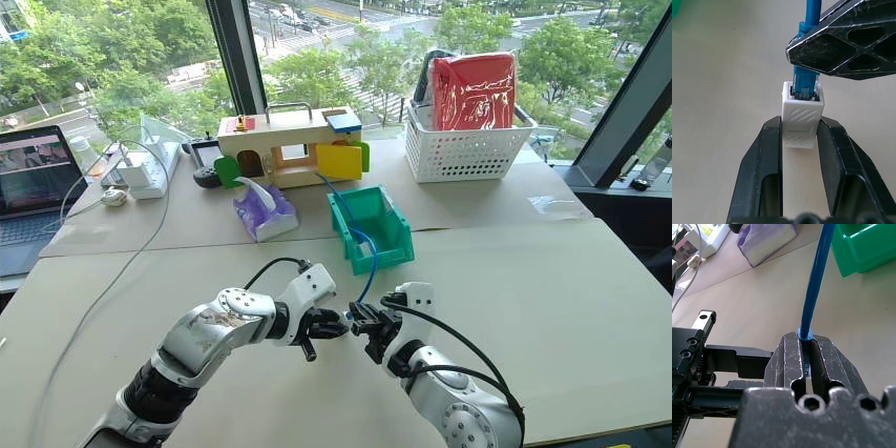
**In this image, which is closer: the spot at (772, 437) or the spot at (809, 309)?**
the spot at (772, 437)

**How much extra distance from the camera does the spot at (717, 256) have compared with the spot at (825, 368)? Round it.**
51 centimetres

**distance camera the spot at (688, 345)
Round it.**
11 centimetres

**What distance is the spot at (875, 363) from the camera at? Round it.**
13 centimetres

**In the actual world, the spot at (809, 309) is how far from the spot at (875, 363)? Round it.**
8 centimetres

**What depth would a depth sensor at the camera report for the spot at (712, 378)? Round it.**
14 centimetres

